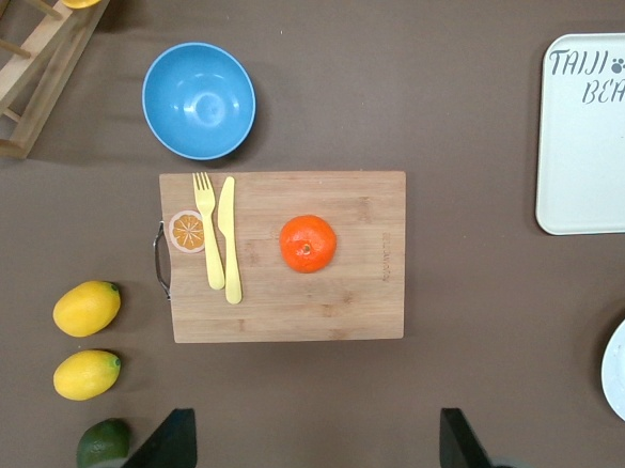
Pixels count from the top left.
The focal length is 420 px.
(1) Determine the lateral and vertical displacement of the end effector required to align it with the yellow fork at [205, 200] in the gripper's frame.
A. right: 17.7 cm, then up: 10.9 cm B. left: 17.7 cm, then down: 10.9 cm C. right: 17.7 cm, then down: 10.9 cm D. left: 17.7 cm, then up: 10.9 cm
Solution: D.
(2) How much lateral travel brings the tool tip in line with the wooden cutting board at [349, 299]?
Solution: Right: 1.6 cm.
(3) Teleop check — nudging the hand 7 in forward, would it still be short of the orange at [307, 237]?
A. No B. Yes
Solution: B.
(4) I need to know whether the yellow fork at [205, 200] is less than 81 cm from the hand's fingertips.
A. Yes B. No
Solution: A.
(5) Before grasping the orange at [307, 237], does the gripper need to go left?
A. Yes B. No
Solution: A.
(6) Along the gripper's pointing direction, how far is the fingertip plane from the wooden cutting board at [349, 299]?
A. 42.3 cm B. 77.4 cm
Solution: A.
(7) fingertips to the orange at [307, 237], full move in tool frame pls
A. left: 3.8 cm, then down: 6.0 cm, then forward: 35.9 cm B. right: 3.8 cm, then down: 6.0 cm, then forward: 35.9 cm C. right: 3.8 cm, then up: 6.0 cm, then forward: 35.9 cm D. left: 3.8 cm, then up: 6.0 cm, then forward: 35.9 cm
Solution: D.
